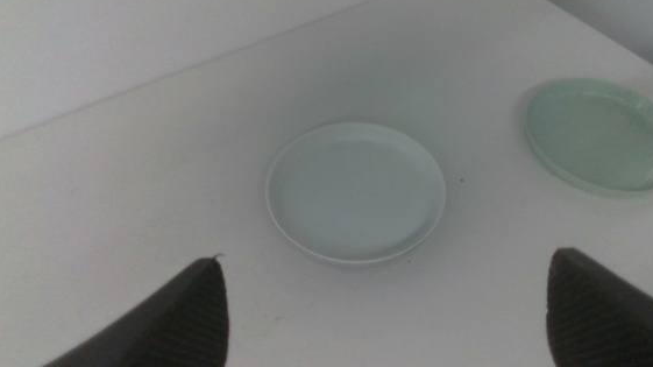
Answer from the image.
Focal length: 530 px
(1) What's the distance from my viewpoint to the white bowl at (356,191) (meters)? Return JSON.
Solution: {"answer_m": 0.567}
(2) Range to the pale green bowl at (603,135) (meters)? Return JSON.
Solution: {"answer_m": 0.637}
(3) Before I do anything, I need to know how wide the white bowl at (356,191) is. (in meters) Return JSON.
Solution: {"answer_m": 0.188}
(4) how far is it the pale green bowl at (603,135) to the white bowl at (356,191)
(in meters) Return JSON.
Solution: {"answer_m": 0.310}
